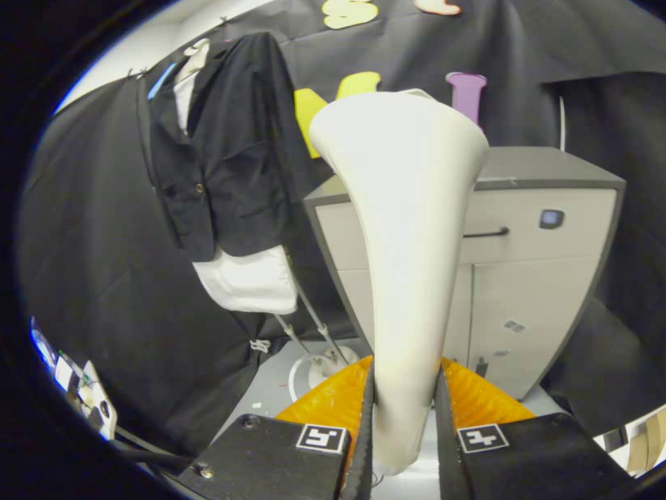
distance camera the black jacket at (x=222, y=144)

47.9 centimetres.

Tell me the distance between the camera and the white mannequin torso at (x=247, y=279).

61.4 centimetres.

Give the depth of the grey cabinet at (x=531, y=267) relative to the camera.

34.0 centimetres.

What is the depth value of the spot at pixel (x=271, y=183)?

51.5 centimetres.

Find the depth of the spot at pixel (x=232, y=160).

48.8 centimetres.

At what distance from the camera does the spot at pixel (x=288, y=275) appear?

57.6 centimetres.

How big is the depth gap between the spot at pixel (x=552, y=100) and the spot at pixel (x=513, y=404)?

43.4 centimetres.

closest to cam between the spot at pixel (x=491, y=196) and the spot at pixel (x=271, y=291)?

The spot at pixel (x=491, y=196).

